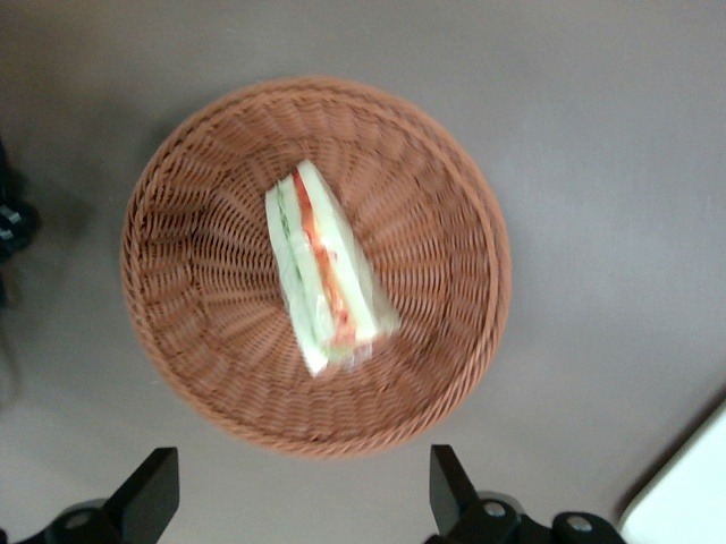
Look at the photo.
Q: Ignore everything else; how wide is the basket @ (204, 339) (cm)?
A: around 28.9 cm
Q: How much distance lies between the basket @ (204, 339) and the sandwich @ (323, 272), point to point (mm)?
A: around 165 mm
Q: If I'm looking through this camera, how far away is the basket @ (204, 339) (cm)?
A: around 38.3 cm
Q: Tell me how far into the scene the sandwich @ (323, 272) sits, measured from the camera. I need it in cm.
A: around 27.8 cm
